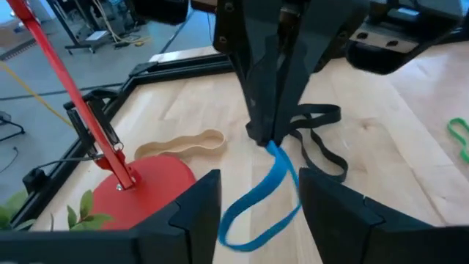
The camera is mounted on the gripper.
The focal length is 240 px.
left or right of the jaws: the plant located at (12, 205)
left
Advance the TCP 0.04 m along its approach direction: would it remain short of the plant located at (12, 205)?
yes
Give the vertical distance between the gripper's pointing direction and the plant located at (12, 205) in the hand-mounted camera view. Give it in meters. Roughly is fine.
0.06 down
